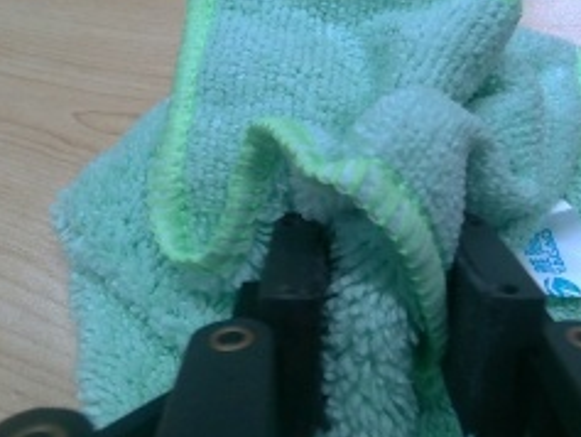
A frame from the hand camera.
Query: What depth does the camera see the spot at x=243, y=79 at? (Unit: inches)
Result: Approximately 4.3 in.
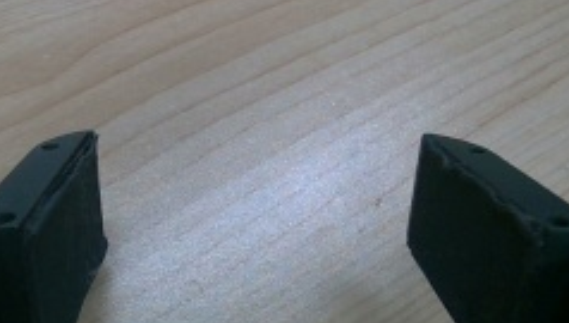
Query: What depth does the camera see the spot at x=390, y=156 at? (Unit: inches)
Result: Approximately 5.5 in.
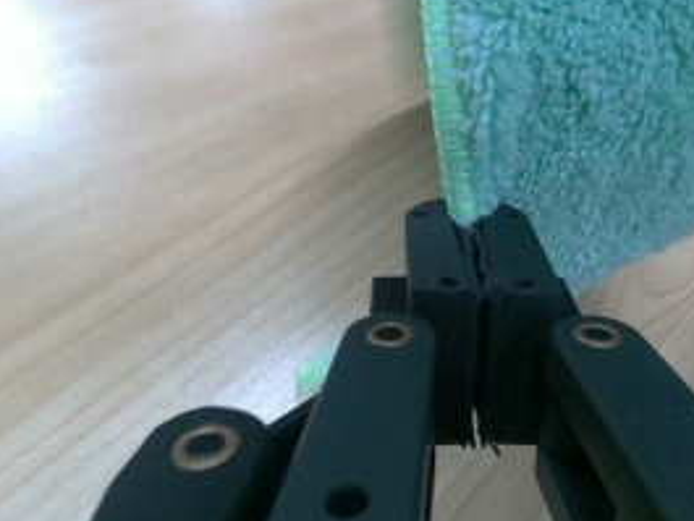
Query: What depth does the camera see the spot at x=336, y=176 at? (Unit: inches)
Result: Approximately 8.9 in.
